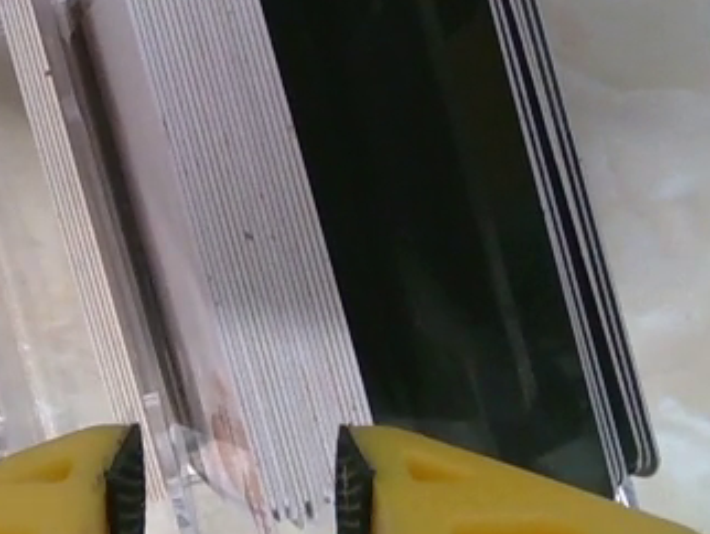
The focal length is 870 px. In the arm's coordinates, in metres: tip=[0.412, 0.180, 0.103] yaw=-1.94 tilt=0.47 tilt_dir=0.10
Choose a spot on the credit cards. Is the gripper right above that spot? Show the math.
Credit cards: at (214, 241)
Going straight down, the gripper lands at: (336, 292)
Error right in the image ≈ -0.007 m
Error up in the image ≈ 0.022 m
Image right, in the arm's axes = (cos(yaw), sin(yaw)) = (cos(-1.94), sin(-1.94)) = (-0.361, -0.933)
Image up, in the arm's axes = (-sin(yaw), cos(yaw)) = (0.933, -0.361)
Move = error right × image right + error up × image up = -0.007 × (-0.361, -0.933) + 0.022 × (0.933, -0.361) = (0.023, -0.001) m
New position = tip + move = (0.412, 0.180) + (0.023, -0.001) = (0.435, 0.179) m
Distance to move = √(0.023² + (-0.001)²) = 0.023 m
Lined up (within 0.02 m)? 0.023 ≥ 0.02, so no
